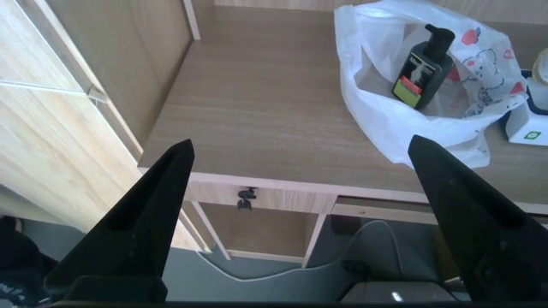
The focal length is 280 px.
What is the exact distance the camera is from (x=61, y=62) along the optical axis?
318 mm

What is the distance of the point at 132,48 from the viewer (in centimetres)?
41.6

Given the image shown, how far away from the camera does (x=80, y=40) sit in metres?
0.322

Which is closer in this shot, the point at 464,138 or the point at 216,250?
the point at 464,138

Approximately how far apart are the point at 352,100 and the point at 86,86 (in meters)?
0.343

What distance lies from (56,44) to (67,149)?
0.245 metres

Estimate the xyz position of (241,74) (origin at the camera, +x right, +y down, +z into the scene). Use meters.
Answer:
(-0.052, -0.163, 0.535)

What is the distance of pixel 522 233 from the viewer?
75 millimetres

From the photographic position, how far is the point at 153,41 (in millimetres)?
465

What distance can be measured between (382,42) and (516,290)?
48.7 cm

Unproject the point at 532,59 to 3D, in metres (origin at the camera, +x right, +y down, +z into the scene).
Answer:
(0.543, -0.208, 0.569)

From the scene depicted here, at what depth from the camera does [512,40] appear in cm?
60.2

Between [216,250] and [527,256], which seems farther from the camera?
[216,250]

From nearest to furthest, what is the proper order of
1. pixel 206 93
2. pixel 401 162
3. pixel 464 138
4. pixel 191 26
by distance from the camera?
pixel 464 138 → pixel 401 162 → pixel 206 93 → pixel 191 26

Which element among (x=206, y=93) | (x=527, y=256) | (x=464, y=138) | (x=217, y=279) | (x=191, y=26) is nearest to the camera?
(x=527, y=256)

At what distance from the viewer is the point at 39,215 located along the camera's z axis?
3.478 ft

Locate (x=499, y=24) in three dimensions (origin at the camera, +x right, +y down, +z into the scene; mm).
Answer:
(531, -313, 636)

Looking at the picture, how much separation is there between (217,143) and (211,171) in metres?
0.052

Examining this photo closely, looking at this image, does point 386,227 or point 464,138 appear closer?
point 464,138

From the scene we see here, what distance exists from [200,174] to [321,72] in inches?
11.96

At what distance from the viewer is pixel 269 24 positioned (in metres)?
0.628

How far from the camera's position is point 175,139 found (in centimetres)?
44.7

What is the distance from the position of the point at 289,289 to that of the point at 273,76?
0.750m
